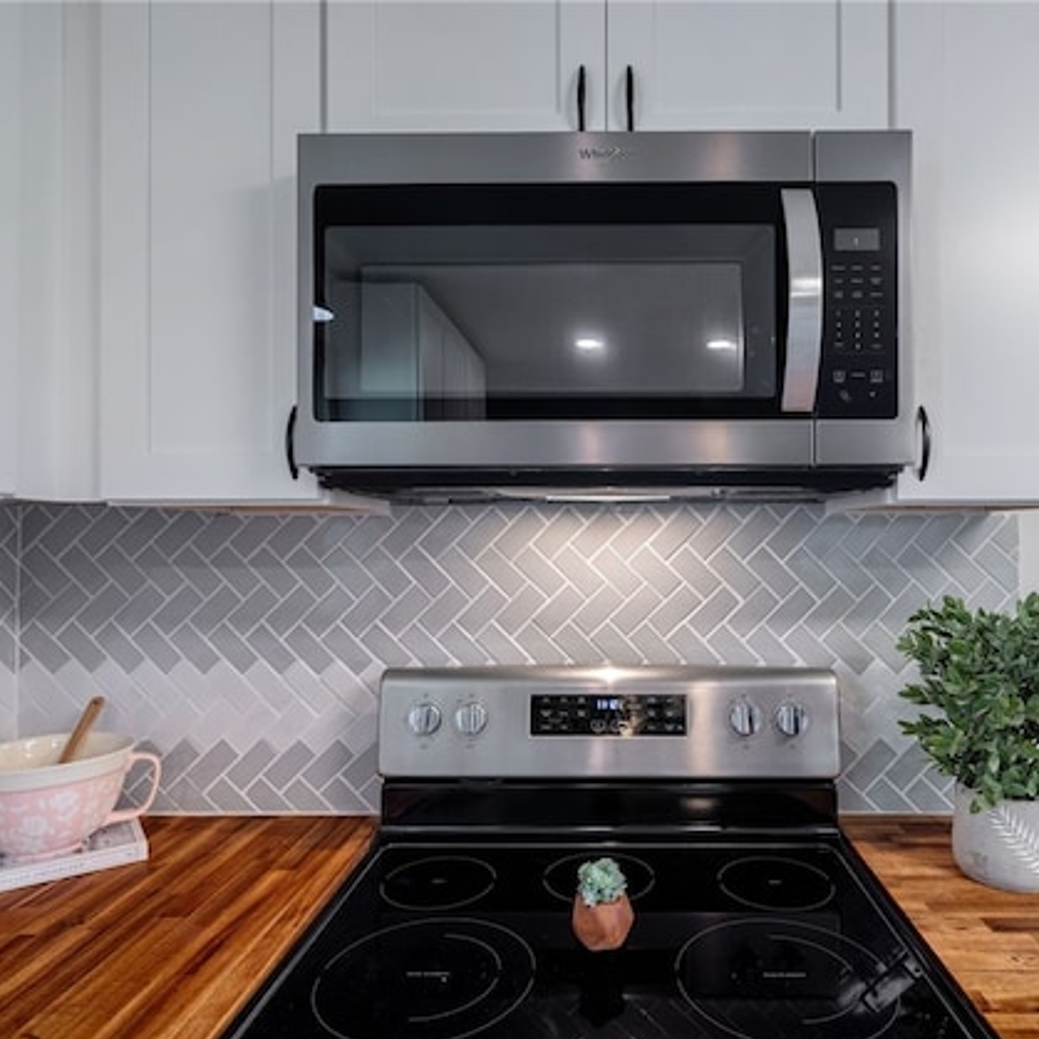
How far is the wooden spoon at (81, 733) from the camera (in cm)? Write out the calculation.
Edges: (100, 695), (63, 763)
True size parallel to the image plane ≈ 12.4 cm
Size in the image = √((100 - 63)² + (763 - 695)²) = 77 px
Focal length ≈ 730 px
Depth = focal length · true size / size in the image = 730 · 12.4 / 77 = 117.6 cm
